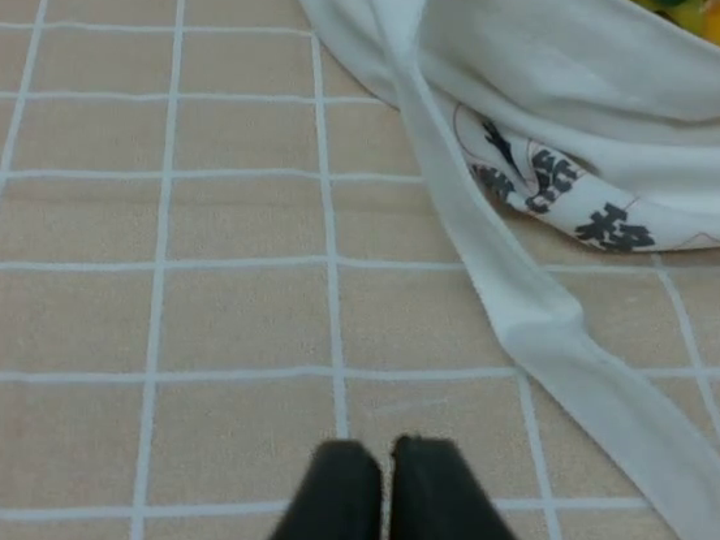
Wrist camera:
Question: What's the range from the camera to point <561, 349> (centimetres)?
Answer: 29.0 centimetres

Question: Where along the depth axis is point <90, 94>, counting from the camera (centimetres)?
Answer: 38.0 centimetres

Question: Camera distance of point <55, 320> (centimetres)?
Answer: 31.1 centimetres

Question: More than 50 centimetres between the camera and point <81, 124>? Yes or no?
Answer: no

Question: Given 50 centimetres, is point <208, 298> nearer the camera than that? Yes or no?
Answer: yes

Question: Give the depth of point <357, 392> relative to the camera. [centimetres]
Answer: 30.1 centimetres

